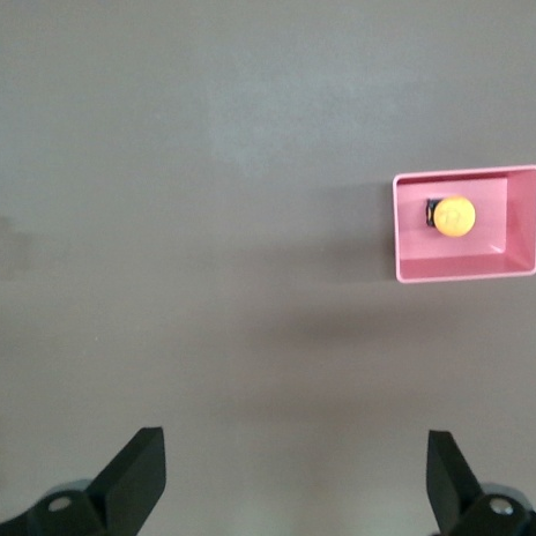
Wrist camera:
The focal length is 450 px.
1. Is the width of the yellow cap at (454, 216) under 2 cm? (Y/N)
N.
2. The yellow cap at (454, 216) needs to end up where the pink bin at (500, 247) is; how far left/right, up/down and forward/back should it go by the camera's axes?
Right 7.9 cm, down 2.4 cm, forward 8.9 cm.
